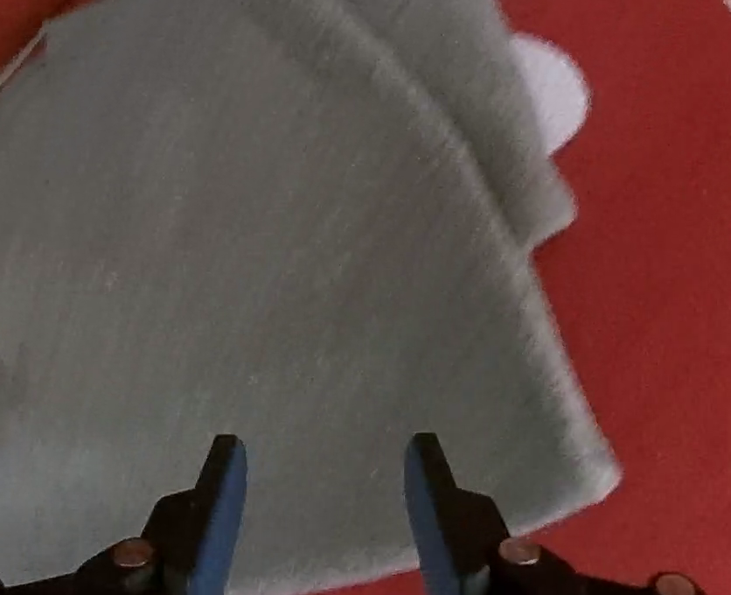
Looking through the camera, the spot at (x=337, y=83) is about 16.2 centimeters away.
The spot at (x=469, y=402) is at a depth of 14.9 centimeters.
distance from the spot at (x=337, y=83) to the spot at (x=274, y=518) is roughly 14.4 centimeters
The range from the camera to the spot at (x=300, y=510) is 16.5 centimeters.
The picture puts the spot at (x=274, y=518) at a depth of 16.9 centimeters.
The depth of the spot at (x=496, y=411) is 14.5 centimeters.
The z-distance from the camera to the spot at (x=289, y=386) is 16.9 centimeters.
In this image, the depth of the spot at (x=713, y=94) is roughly 14.1 centimeters.
